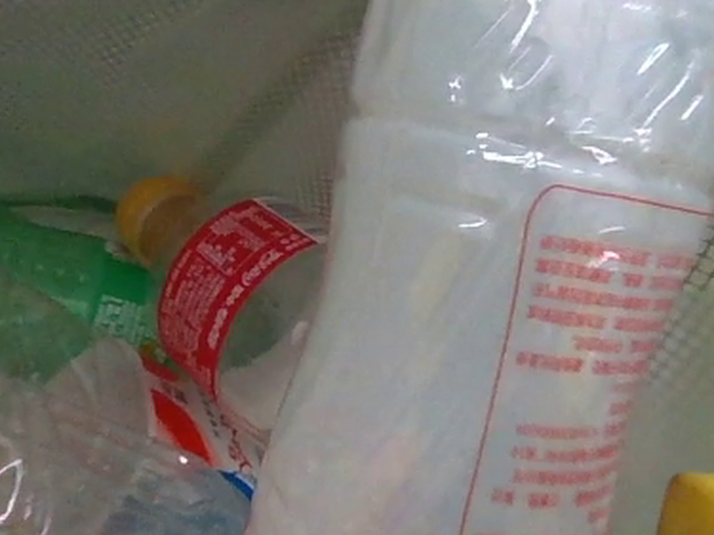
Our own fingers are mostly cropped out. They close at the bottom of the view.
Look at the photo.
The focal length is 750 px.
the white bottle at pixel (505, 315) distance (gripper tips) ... 1.4in
